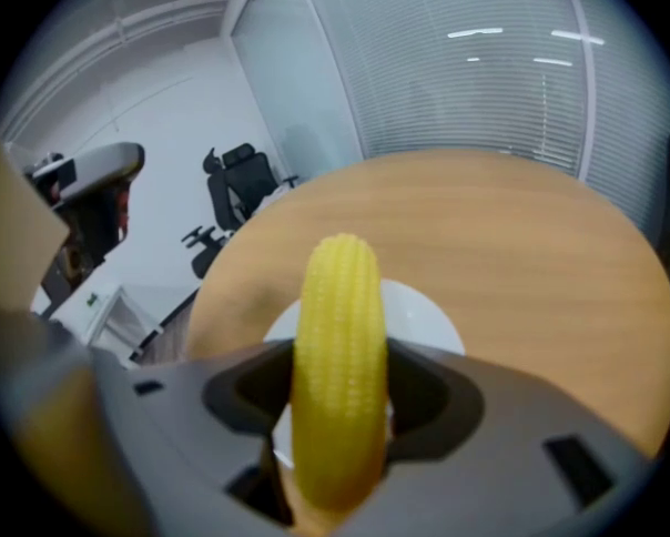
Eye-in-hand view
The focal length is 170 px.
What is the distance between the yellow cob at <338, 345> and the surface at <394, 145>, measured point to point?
99 cm

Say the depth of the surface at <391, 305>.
13 cm

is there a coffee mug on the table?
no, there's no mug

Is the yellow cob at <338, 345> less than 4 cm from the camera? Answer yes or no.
no

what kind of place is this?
it looks like an office room with glass walls and blinds.

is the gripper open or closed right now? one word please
closed

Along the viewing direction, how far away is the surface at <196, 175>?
126 cm

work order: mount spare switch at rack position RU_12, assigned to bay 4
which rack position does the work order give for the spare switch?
RU_12

